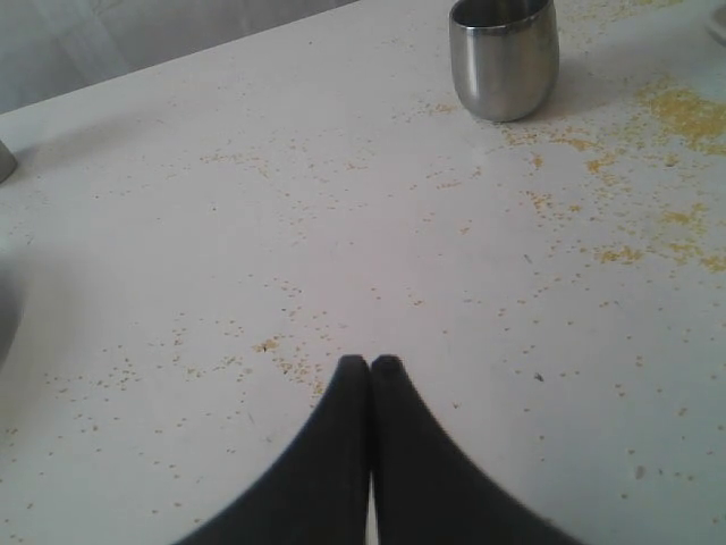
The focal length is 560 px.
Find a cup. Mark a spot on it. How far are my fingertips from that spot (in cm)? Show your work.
Where the fingertips would meet: at (369, 396), depth ≈ 12.0 cm
Cup: at (505, 45), depth ≈ 35.8 cm
Ahead = object depth - fingertip depth = 35.8 - 12.0 = 23.8 cm
Right of the fingertips ≈ 9.0 cm
Down from the fingertips ≈ -16.0 cm
Distance = sqrt(ahead^2 + right^2 + down^2) = sqrt(23.8^2 + 9.0^2 + (-16.0)^2) = 30.1 cm
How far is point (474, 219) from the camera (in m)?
0.342
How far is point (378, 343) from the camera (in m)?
0.290
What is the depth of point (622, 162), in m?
0.347
